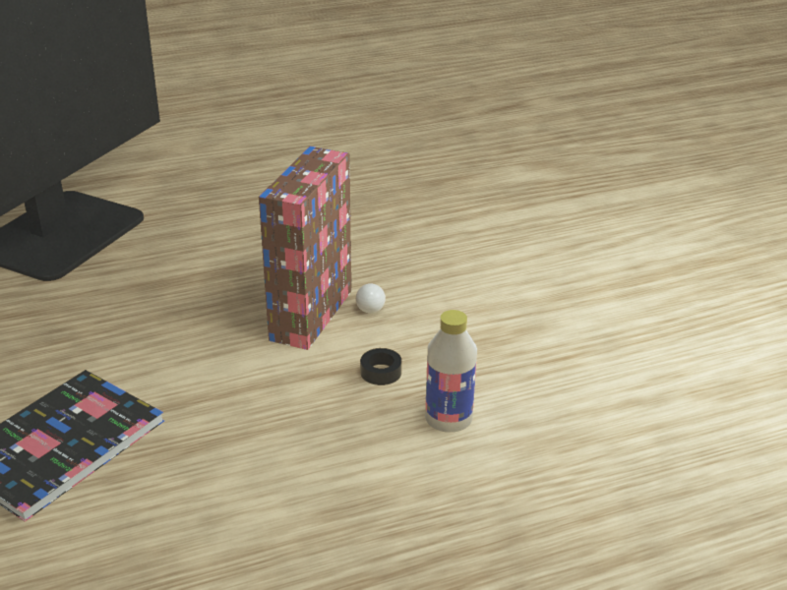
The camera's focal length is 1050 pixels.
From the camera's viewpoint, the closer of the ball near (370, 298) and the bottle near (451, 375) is the bottle.
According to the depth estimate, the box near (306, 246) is 1.3m from the camera.
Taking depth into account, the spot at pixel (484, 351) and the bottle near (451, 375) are 0.2m apart.
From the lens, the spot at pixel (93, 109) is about 1.6m away.
